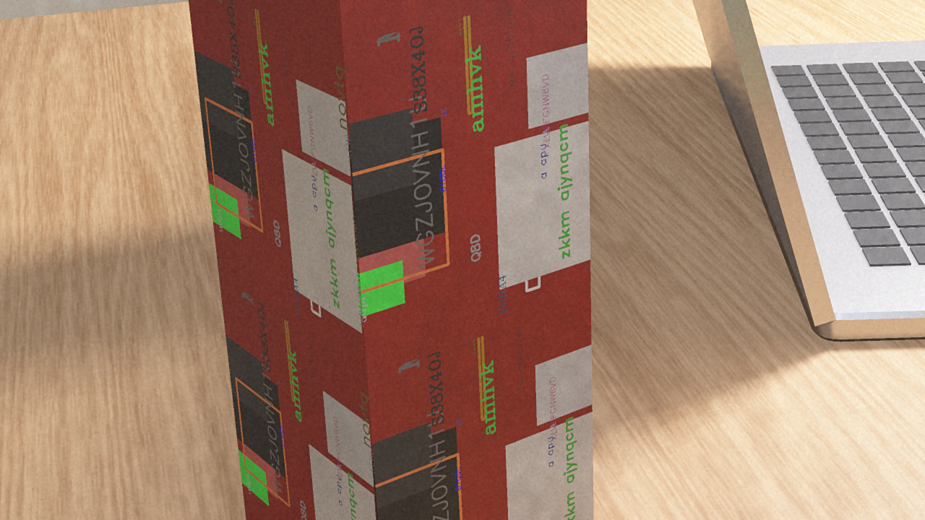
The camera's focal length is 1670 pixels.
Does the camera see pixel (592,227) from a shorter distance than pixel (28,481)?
No.

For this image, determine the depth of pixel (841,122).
81.4 centimeters.

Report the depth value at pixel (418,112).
37.4 centimeters.

